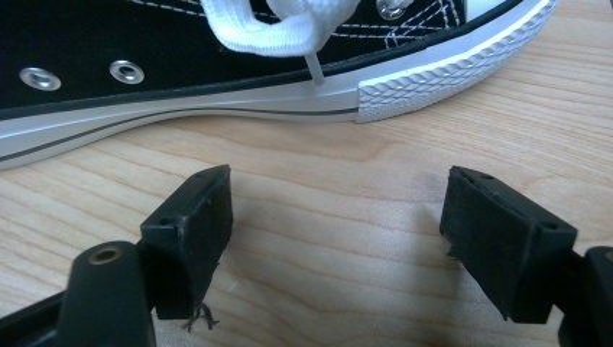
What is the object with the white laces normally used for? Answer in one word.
Walking
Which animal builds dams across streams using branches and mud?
Beavers build dams across streams using branches and mud.
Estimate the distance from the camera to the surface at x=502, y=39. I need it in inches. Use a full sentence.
The surface at x=502, y=39 has a depth from the camera of 4.0 inches.
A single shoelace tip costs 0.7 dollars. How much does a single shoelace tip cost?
A single shoelace tip costs 0.7 dollars.
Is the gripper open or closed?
The gripper is open.
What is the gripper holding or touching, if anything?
The gripper doesn't appear to be holding anything.
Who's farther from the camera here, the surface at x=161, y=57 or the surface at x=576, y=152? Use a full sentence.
Given the surface at x=161, y=57 and the surface at x=576, y=152, the farther one from the lens is the surface at x=576, y=152.
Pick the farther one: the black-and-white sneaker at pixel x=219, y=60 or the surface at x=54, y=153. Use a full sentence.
Ranking the black-and-white sneaker at pixel x=219, y=60 and the surface at x=54, y=153 by depth, the farther comes out as the surface at x=54, y=153.
